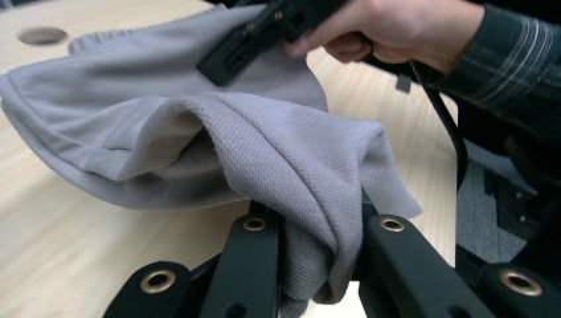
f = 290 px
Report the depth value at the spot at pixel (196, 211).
Approx. 23.5 centimetres
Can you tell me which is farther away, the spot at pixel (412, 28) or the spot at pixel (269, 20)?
The spot at pixel (412, 28)
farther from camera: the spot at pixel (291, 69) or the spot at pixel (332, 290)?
The spot at pixel (291, 69)
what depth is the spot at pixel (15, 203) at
Approx. 21.1 centimetres
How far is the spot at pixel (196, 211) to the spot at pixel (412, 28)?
Approx. 21.8 centimetres
